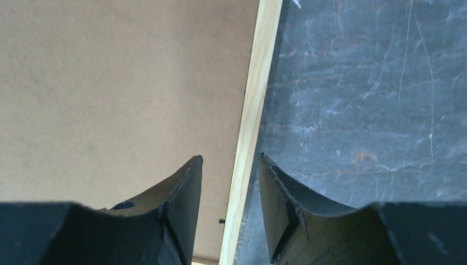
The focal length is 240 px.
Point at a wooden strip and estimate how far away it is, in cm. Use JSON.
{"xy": [255, 104], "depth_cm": 19.2}
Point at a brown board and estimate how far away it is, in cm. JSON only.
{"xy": [124, 71], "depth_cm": 19.4}
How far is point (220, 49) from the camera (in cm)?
18.1
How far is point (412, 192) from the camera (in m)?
0.215
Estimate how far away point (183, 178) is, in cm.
10.3
